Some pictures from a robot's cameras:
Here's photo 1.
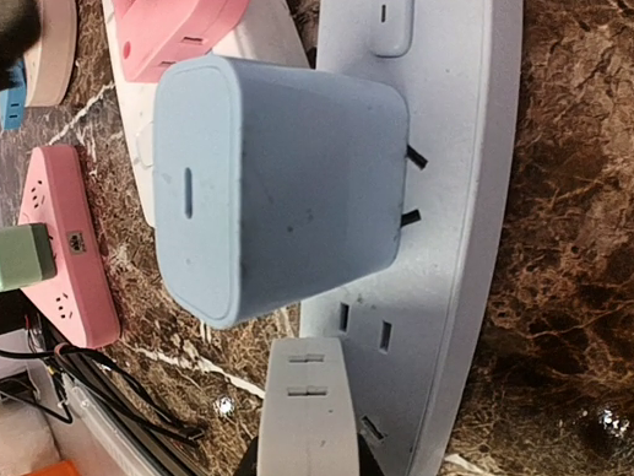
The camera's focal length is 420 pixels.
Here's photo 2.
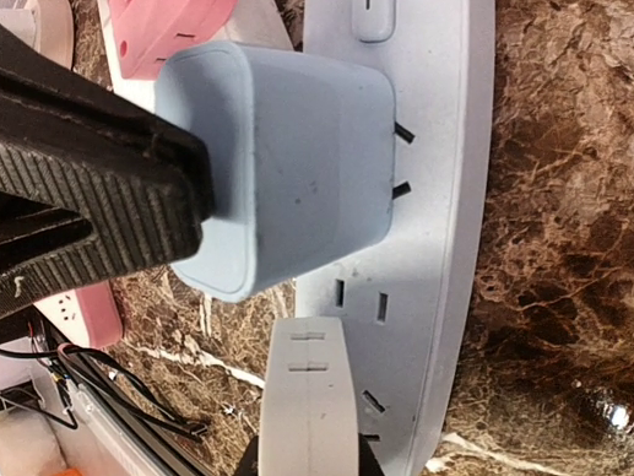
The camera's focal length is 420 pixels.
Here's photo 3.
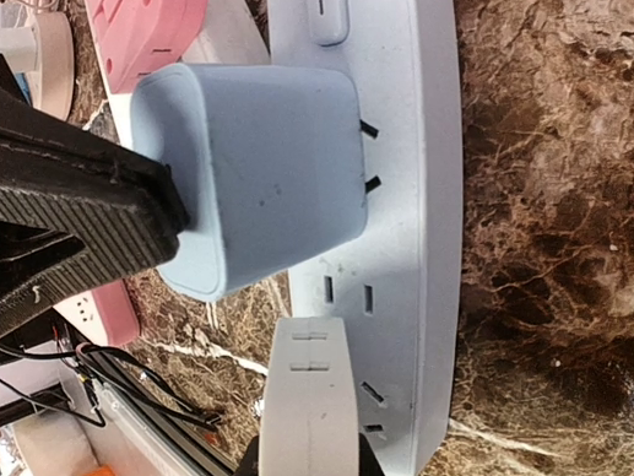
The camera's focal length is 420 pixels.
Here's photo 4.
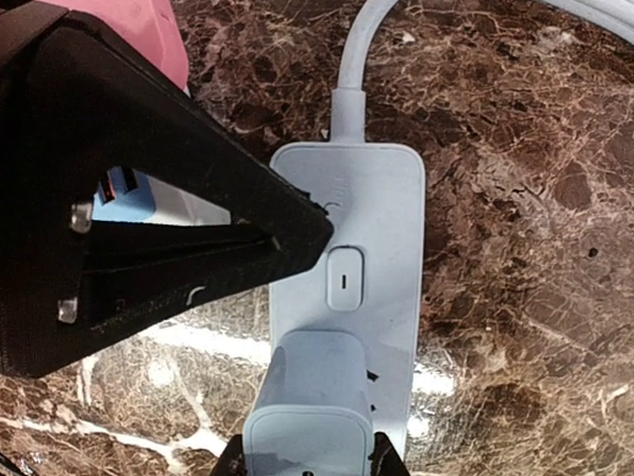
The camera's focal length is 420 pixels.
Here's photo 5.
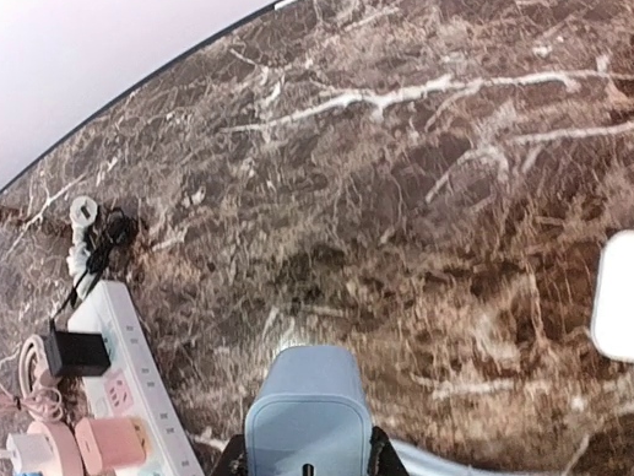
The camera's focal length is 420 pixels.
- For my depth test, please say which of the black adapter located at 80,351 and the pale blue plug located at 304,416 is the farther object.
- The black adapter
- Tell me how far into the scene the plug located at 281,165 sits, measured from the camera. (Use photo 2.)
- 0.063 meters
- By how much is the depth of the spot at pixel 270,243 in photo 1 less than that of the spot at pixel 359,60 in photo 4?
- 0.057 meters
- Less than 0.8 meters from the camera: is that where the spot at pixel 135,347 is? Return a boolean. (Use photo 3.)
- True
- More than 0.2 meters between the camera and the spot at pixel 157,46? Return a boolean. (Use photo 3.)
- False
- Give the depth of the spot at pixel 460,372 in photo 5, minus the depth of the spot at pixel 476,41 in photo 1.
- 0.153 meters
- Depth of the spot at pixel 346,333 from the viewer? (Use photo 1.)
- 0.103 meters
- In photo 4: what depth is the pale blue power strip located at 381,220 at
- 0.114 meters
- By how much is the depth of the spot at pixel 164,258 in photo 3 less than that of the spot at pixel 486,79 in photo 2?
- 0.022 meters
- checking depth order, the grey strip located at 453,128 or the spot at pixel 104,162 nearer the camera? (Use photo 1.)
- The grey strip located at 453,128
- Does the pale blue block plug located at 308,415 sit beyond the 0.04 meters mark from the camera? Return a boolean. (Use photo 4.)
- True
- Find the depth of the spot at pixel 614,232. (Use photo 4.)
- 0.130 meters
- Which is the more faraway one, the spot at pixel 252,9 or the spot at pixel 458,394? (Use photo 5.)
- The spot at pixel 252,9
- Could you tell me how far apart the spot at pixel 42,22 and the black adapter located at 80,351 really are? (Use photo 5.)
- 0.338 meters
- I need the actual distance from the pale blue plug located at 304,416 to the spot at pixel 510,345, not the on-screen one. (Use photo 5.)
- 0.168 meters
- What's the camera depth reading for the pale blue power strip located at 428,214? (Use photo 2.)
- 0.088 meters
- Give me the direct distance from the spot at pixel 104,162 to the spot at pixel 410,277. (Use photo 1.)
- 0.225 meters
